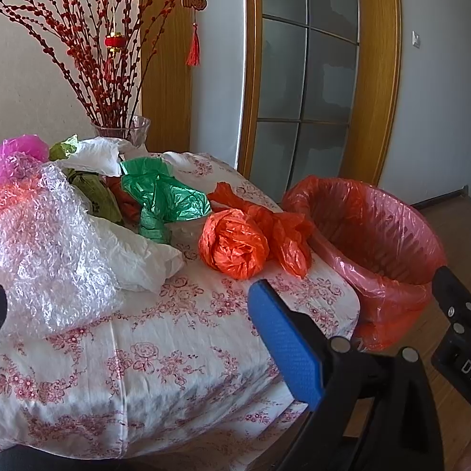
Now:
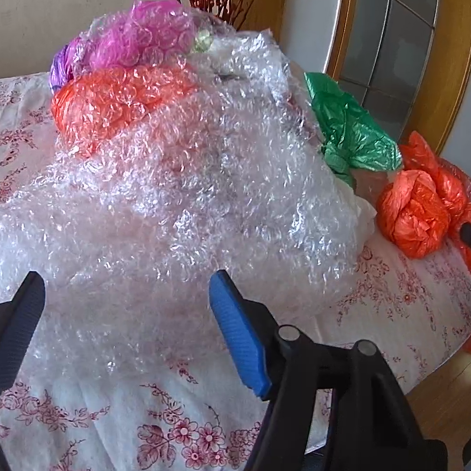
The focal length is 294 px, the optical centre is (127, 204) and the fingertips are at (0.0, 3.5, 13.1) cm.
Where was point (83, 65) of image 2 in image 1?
out of view
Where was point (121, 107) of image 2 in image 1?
out of view
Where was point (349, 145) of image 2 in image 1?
[166, 205]
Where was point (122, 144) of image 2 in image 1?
out of view
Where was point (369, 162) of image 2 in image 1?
[184, 214]
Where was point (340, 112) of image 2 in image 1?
[151, 184]
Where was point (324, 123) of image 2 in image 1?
[137, 195]
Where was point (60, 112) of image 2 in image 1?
out of view
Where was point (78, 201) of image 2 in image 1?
out of view
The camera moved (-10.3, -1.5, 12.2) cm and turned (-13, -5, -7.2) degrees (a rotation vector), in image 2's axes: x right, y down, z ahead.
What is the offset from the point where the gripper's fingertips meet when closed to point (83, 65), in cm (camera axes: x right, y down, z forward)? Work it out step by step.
Match in image 1: out of view, so can't triangulate
Depth by eye ≈ 21.6 cm
Right of the camera ≈ -3.6 cm
Down from the camera ≈ -11.2 cm
From the fingertips = (right, down, depth) - fingertips = (-3.6, -11.2, 21.6) - (0.0, 3.5, 13.1) = (-3.6, -14.7, 8.5) cm
Would the fingertips close on that exact spot? no
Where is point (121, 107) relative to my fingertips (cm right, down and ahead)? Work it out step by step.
Match in image 1: out of view, so can't triangulate
Depth by eye ≈ 16.5 cm
Right of the camera ≈ -0.3 cm
Down from the camera ≈ -5.7 cm
From the fingertips = (right, down, depth) - fingertips = (-0.3, -5.7, 16.5) - (0.0, 3.5, 13.1) = (-0.3, -9.2, 3.4) cm
Would the fingertips close on that exact spot? no
